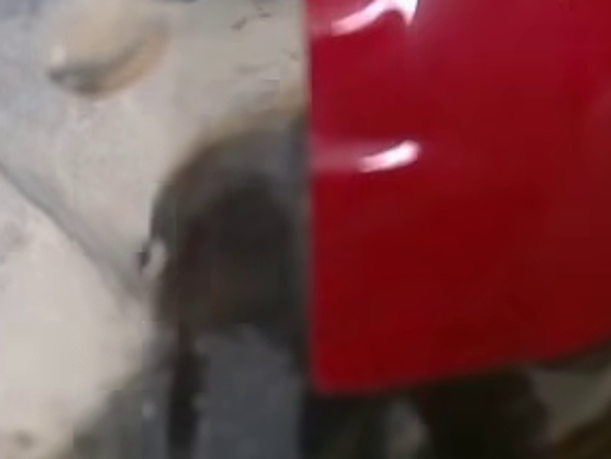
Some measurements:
Report the depth value at the bottle at (431, 311). [centimetres]
9.8 centimetres

i need the depth for the spot at (140, 132)
[centimetres]
10.6 centimetres

what depth is the spot at (229, 326) at
[centimetres]
10.0 centimetres

How far apart, point to point, are the bottle at (431, 311) and the spot at (293, 48)? [centimetres]
3.5 centimetres

What's the camera's distance to the spot at (403, 283)? [centimetres]
9.8 centimetres

